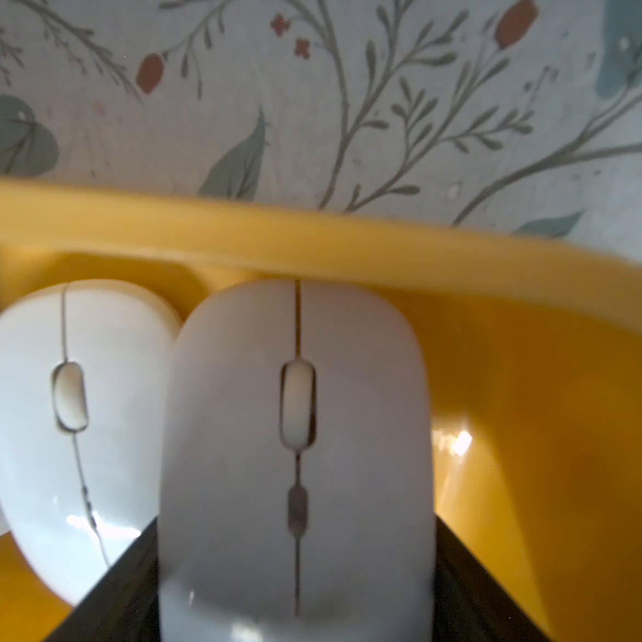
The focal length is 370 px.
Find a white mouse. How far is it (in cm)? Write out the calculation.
Pixel: (76, 349)
Edges: (50, 587), (86, 281)
Span in pixels = √((86 - 50)² + (587 - 281)²) = 308 px
Physical span ≈ 8.3 cm
Depth = focal length · physical span / span in pixels = 370 · 8.3 / 308 = 10.0 cm
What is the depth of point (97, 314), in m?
0.093
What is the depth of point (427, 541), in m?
0.068
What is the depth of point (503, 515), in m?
0.107
